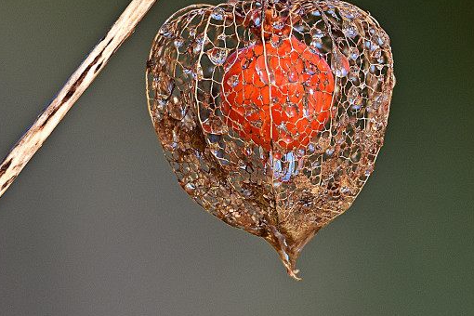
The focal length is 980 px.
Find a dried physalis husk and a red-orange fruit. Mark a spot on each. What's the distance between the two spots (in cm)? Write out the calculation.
Dried physalis husk: pixel (272, 110), depth ~ 14.5 cm
Red-orange fruit: pixel (277, 94), depth ~ 14.5 cm
Gap across the image ~ 0.2 cm
Depth gap = 14.5 - 14.5 = 0.0 cm
Total distance = sqrt(gap across the image**2 + depth gap**2) = sqrt(0.2**2 + 0.0**2) = 0.2 cm
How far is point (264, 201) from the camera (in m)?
0.15
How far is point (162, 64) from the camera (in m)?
0.15
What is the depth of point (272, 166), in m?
0.14
